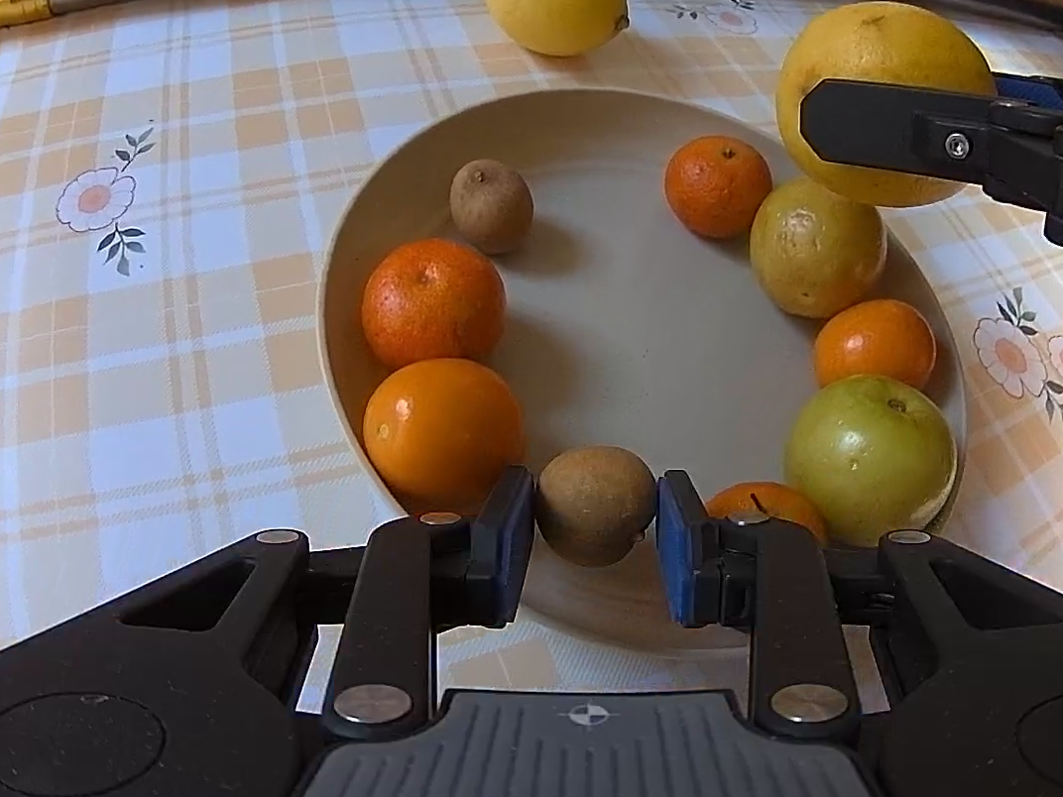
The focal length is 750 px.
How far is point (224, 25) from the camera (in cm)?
28.9
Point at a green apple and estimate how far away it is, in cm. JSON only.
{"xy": [871, 446], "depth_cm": 17.4}
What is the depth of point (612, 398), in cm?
21.3
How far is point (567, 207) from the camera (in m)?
0.253
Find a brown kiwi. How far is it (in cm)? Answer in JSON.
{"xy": [595, 496], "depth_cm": 13.5}
